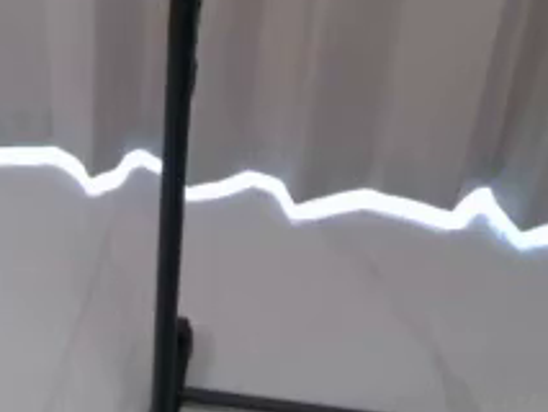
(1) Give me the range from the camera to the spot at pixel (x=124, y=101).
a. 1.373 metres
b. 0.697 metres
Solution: a
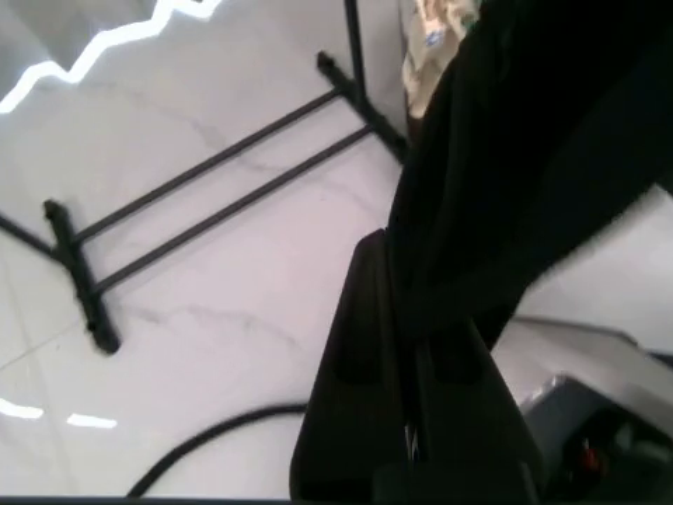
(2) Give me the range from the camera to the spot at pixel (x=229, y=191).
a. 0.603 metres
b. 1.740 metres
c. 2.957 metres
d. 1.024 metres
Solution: d
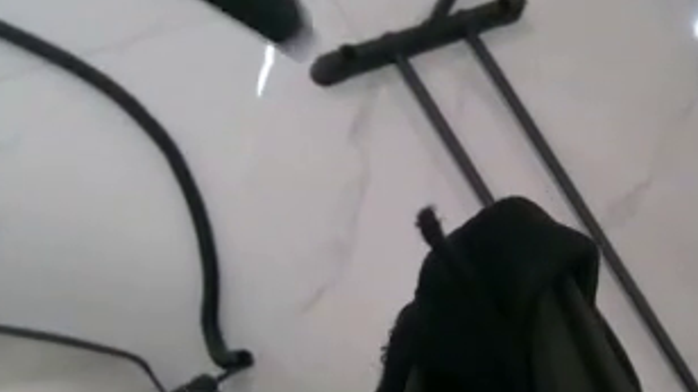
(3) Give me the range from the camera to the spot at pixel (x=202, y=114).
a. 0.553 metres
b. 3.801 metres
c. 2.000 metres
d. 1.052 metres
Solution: d
